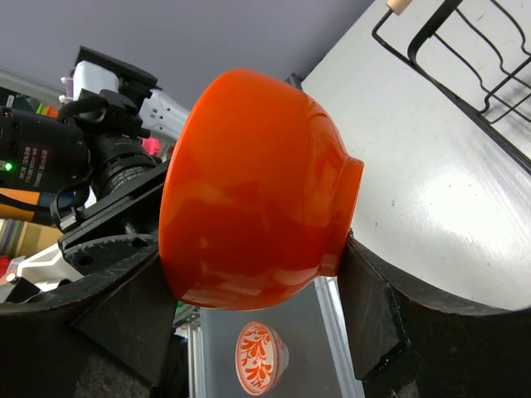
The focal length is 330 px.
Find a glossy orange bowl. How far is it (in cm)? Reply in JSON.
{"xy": [262, 186], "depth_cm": 10.9}
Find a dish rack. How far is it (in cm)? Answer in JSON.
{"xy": [493, 115], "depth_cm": 40.1}
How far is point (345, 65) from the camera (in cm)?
65.2
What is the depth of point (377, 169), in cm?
52.7
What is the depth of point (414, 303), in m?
0.070
